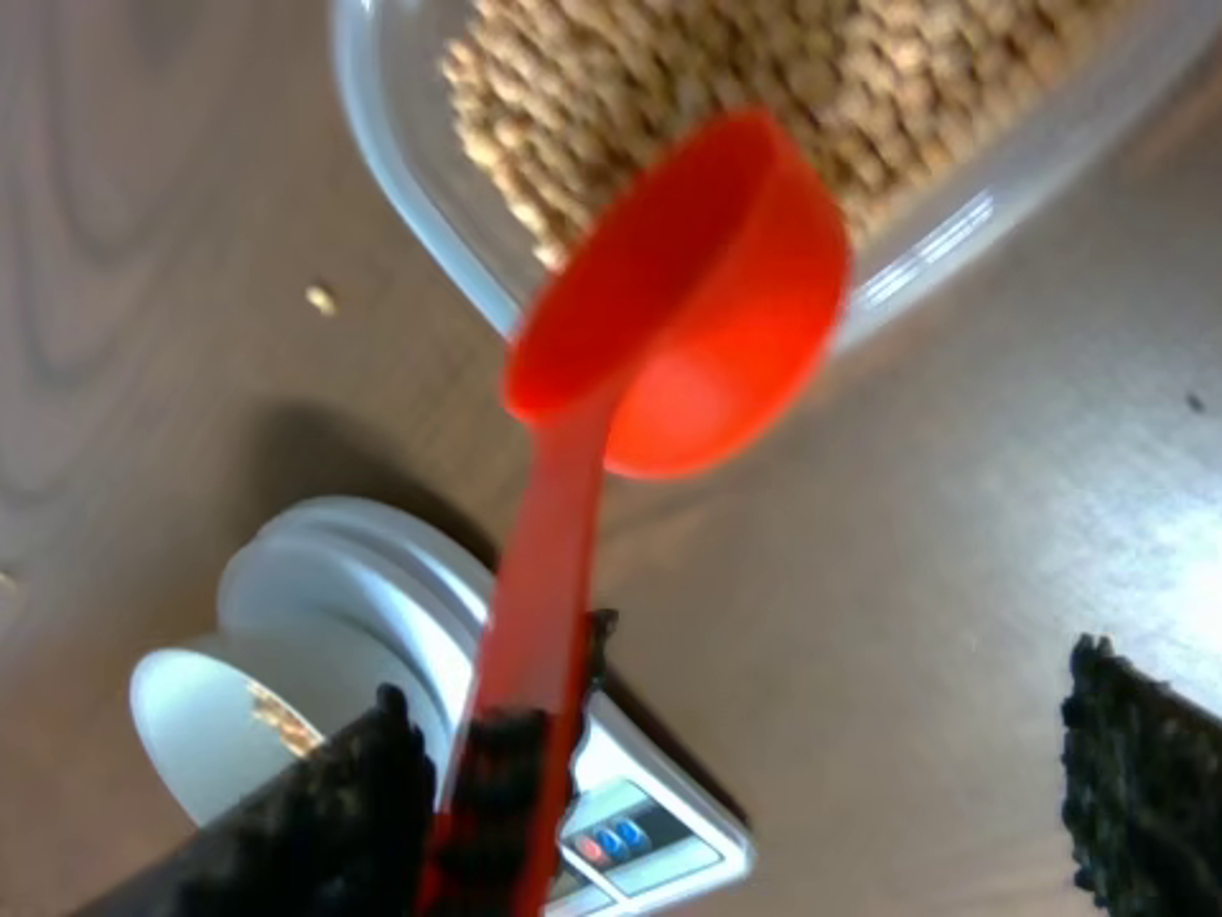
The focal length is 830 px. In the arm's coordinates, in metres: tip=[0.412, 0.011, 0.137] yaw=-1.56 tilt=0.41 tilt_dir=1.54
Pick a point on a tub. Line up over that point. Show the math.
Tub: pixel (385, 103)
Where the gripper would land: (943, 381)
Gap right in the picture ≈ -0.106 m
Gap up in the picture ≈ 0.068 m
Picture right, in the arm's axes = (cos(yaw), sin(yaw)) = (cos(-1.56), sin(-1.56)) = (0.011, -1.000)
Picture up, in the arm's axes = (-sin(yaw), cos(yaw)) = (1.000, 0.011)
Move = gap right * picture right + gap up * picture up = -0.106 * (0.011, -1.000) + 0.068 * (1.000, 0.011) = (0.067, 0.107) m
Goal = tip + move = (0.412, 0.011) + (0.067, 0.107) = (0.479, 0.118) m
Length of the move = sqrt(0.067^2 + 0.107^2) = 0.126 m
Lined up to begin with (within 0.02 m)? 0.126 >= 0.02, so no
